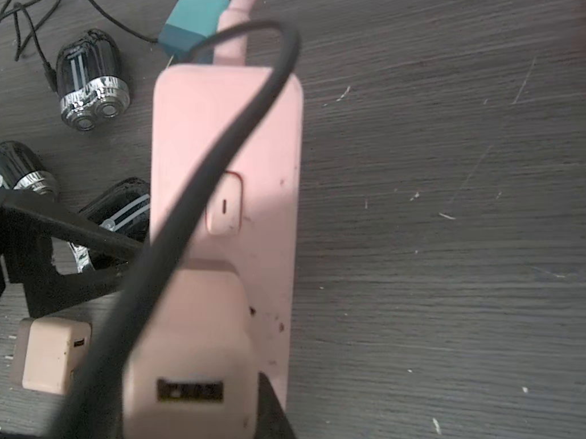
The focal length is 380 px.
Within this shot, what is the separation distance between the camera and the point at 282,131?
0.10 metres

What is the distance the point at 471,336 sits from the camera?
0.22 metres

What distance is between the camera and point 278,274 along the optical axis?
11.0cm

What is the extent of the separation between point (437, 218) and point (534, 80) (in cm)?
8.6

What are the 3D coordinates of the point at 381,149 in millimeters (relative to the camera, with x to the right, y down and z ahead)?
(50, -40, 243)

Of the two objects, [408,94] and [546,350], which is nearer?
[546,350]

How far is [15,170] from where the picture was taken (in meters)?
0.25

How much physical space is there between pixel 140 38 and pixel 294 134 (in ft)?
0.83

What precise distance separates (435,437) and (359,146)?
5.70 inches

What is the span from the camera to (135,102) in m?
0.28

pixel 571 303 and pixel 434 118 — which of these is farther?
pixel 434 118

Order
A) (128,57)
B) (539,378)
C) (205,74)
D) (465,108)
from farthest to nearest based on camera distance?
1. (128,57)
2. (465,108)
3. (539,378)
4. (205,74)

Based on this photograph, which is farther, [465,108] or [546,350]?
[465,108]

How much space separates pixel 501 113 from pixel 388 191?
0.07 metres

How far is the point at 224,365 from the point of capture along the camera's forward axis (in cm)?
7.0

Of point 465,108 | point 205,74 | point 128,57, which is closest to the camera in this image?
point 205,74

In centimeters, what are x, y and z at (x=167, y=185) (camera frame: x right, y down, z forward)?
(-3.4, -0.8, 9.7)

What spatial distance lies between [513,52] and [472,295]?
0.13 metres

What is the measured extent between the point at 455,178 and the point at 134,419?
21.0 centimetres

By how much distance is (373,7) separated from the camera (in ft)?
0.84

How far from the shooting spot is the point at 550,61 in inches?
9.22

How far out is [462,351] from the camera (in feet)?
0.73

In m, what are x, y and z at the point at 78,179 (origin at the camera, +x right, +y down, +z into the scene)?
(-0.173, -0.029, 0.279)
